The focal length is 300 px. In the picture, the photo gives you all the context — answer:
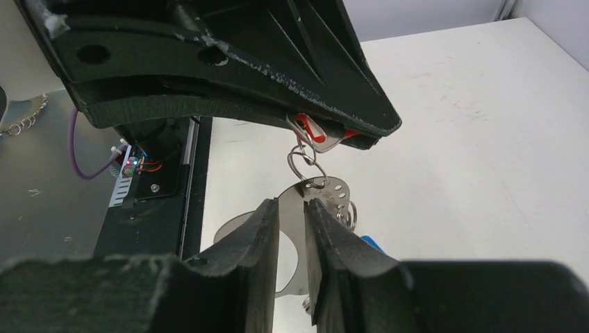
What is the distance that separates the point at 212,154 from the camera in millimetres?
535

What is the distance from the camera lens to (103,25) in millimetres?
80

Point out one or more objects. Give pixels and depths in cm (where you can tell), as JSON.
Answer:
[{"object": "red key", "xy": [308, 129], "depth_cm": 12.6}, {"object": "blue key", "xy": [371, 243]}, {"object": "keyring", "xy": [332, 190]}]

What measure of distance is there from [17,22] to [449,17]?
2.662ft

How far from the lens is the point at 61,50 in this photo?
0.261ft

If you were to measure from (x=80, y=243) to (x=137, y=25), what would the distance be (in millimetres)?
498

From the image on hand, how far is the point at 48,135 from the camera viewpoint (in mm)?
627

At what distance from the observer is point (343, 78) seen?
0.126 meters

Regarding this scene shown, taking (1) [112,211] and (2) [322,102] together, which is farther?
(1) [112,211]

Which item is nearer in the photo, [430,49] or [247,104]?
[247,104]

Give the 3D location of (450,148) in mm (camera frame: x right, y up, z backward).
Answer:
(262, 29, -480)

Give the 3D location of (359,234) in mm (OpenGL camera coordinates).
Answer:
(99, -95, -417)

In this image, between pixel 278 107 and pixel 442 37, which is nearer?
pixel 278 107

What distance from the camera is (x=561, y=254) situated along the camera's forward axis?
0.368m

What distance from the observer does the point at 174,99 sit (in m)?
0.115

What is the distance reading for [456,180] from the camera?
17.55 inches

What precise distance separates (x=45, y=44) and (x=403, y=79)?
0.599 metres

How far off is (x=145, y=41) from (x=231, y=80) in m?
0.029
